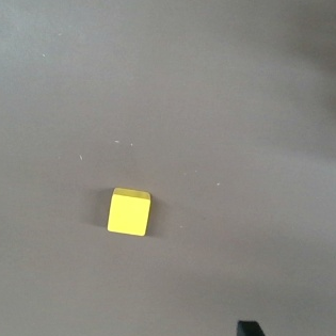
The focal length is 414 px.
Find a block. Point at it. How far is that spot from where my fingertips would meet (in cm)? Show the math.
Where the fingertips would meet: at (119, 331), depth ≈ 16.4 cm
Block: at (129, 211), depth ≈ 53.0 cm
Ahead = object depth - fingertip depth = 53.0 - 16.4 = 36.6 cm
Right of the fingertips ≈ -1.1 cm
Down from the fingertips ≈ -2.0 cm
Total distance = √(ahead² + right² + down²) = √(36.6² + (-1.1)² + (-2.0)²) = 36.7 cm
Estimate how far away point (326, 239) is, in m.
0.583
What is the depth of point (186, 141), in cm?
56.1
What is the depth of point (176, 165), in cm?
56.7
